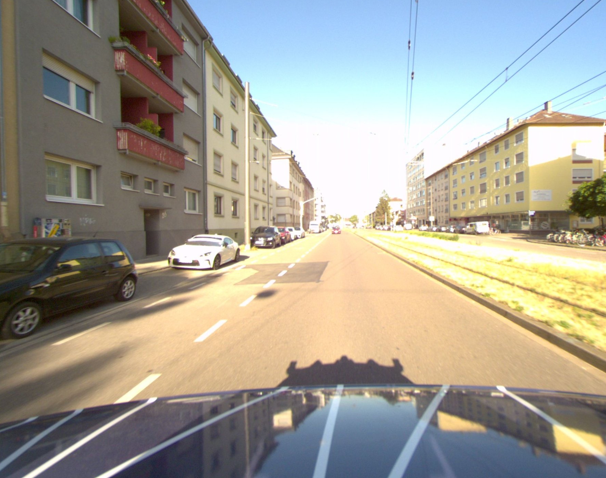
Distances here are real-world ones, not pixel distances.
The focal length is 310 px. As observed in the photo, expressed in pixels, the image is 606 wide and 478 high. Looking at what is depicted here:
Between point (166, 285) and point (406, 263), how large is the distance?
8353 millimetres

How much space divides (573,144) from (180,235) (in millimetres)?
49001

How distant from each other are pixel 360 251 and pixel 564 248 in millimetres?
13647

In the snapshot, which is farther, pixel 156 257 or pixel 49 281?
pixel 156 257

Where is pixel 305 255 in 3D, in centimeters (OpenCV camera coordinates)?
(32, 92, 1817)

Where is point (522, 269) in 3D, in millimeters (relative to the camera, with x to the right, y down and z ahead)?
(6492, 909, 8468)

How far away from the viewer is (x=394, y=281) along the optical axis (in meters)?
8.63

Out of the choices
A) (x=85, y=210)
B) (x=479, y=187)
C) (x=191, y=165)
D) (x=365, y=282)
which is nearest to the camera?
(x=365, y=282)

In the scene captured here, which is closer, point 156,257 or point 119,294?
point 119,294

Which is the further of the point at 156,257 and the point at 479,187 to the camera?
the point at 479,187

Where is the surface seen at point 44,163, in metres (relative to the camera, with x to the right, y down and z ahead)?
(-7.88, -2.37, 10.73)

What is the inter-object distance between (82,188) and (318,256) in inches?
407

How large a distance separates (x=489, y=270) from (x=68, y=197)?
13794 millimetres

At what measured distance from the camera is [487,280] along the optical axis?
7.35 metres

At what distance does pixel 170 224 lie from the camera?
17.4 m

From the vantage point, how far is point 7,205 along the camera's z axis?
31.5 feet

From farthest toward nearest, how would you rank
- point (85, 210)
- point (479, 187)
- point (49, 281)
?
point (479, 187)
point (85, 210)
point (49, 281)

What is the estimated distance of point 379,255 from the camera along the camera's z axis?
15.6 meters

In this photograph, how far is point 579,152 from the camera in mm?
37554

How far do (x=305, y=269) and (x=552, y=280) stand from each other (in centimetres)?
798

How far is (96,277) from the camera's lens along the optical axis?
676 cm

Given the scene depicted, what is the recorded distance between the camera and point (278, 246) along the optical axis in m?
26.3

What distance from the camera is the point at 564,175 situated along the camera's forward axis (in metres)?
37.9
